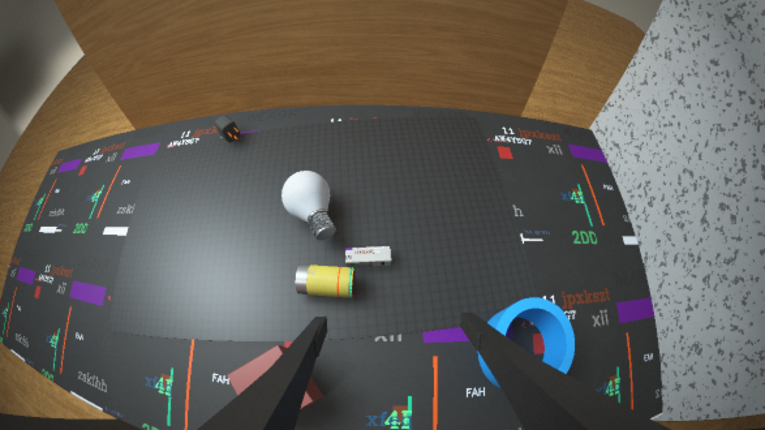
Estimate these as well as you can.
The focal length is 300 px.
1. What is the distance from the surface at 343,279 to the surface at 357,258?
Approx. 0.036 meters.
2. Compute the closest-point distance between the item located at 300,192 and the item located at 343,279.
Approx. 0.029 meters.
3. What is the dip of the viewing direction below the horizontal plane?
Approx. 60 deg.
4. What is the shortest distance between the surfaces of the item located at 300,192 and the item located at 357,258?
Approx. 0.021 meters.
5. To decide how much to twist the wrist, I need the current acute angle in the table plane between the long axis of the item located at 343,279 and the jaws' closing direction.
Approx. 4 deg.
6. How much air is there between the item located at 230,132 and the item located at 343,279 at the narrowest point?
Approx. 0.245 meters.
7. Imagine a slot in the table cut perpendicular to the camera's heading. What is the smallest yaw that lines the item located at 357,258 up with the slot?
Approx. 3 deg.
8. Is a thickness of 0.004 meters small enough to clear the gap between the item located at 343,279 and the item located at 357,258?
Yep.
